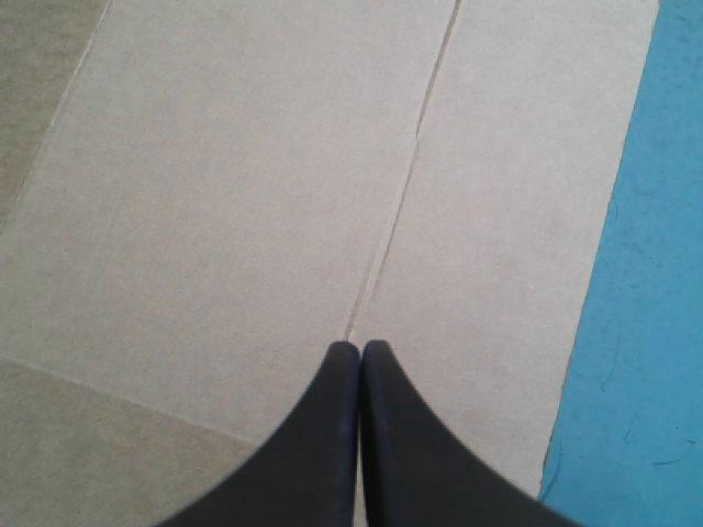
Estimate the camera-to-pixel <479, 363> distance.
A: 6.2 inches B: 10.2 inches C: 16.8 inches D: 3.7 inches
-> B
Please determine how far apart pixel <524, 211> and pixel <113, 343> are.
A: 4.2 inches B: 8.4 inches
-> B
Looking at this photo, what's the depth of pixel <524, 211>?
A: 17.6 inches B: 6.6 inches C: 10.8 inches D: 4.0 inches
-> C
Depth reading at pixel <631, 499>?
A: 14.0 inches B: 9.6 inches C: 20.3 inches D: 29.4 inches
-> B
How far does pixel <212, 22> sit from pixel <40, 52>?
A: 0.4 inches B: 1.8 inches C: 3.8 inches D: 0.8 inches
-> C
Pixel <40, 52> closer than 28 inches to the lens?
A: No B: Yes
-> B
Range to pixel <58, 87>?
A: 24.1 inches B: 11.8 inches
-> B
